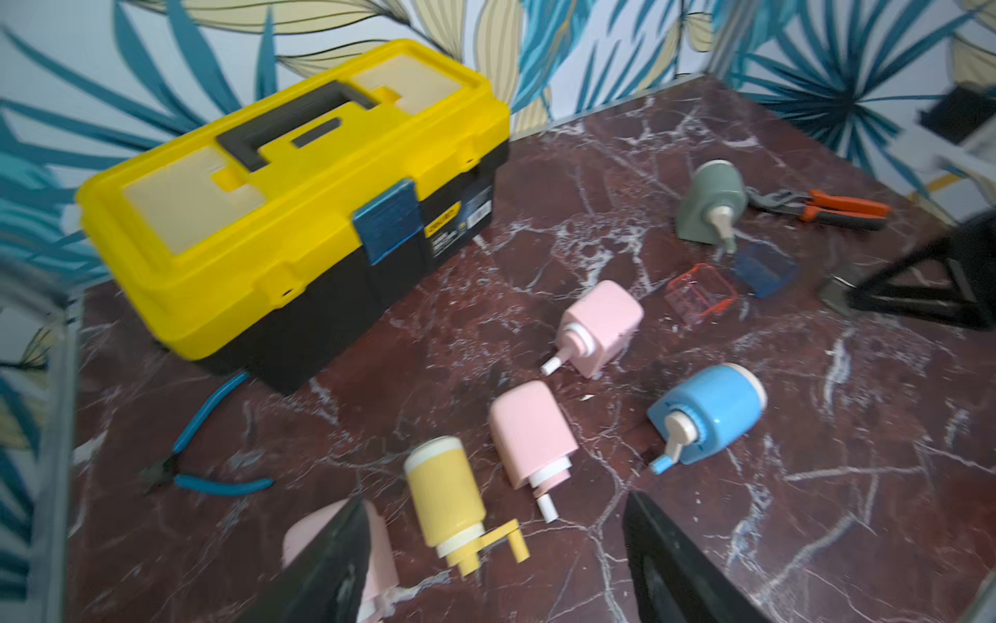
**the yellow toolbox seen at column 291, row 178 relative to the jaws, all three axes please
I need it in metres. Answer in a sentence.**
For the jaws to reach the yellow toolbox seen at column 291, row 178, they need to travel 0.162m to the left, 0.049m up and 0.225m forward.

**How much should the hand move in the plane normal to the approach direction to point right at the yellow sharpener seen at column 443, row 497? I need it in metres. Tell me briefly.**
Shift 0.038m to the left and 0.139m down.

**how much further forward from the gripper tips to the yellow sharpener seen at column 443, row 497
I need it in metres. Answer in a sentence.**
The yellow sharpener seen at column 443, row 497 lies ahead of the gripper tips, along the gripper axis, by 0.105m.

